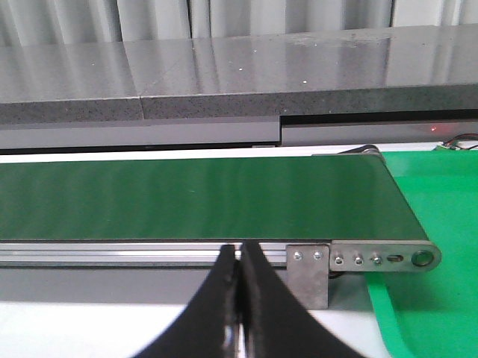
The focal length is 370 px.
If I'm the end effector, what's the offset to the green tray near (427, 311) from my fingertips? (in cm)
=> 15.2 cm to the right, 14.4 cm down, 14.8 cm forward
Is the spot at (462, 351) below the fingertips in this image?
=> yes
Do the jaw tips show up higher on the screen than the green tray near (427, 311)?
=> yes
